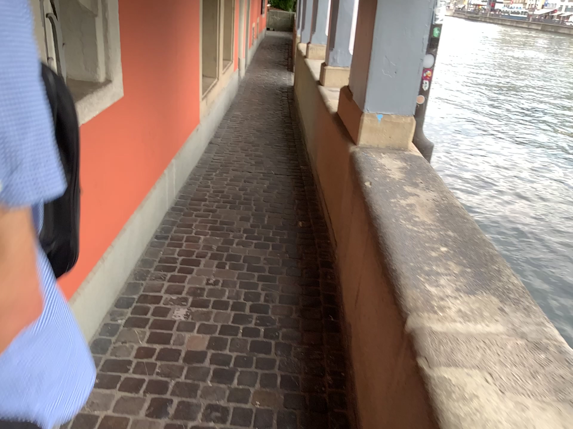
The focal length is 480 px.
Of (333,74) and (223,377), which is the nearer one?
(223,377)

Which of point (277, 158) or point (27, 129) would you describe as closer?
point (27, 129)

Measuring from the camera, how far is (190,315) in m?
2.24

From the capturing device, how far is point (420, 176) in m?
2.28

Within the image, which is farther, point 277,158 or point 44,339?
point 277,158

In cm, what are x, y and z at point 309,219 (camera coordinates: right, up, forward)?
(19, -3, 337)

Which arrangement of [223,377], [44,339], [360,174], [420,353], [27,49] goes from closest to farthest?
[27,49] < [44,339] < [420,353] < [223,377] < [360,174]

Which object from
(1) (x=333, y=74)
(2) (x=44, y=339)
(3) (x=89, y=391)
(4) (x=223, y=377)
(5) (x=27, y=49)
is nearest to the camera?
(5) (x=27, y=49)

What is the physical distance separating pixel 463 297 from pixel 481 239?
1.50 ft

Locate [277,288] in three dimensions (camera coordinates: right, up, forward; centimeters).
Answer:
(-2, -39, 252)

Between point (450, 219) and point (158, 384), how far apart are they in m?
1.29

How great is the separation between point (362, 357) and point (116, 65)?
5.36ft

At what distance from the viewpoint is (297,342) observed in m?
2.14

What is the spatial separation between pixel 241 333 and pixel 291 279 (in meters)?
0.55

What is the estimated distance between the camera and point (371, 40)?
2576 millimetres

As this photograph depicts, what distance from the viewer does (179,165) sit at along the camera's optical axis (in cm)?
363

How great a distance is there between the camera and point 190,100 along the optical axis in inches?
154

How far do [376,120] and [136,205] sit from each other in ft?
4.64

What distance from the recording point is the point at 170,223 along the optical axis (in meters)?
3.12

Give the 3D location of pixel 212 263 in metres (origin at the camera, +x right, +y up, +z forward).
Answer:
(-0.39, -0.28, 2.69)

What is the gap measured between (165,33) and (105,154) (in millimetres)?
1230

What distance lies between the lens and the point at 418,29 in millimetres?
2453

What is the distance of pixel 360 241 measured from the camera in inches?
79.3
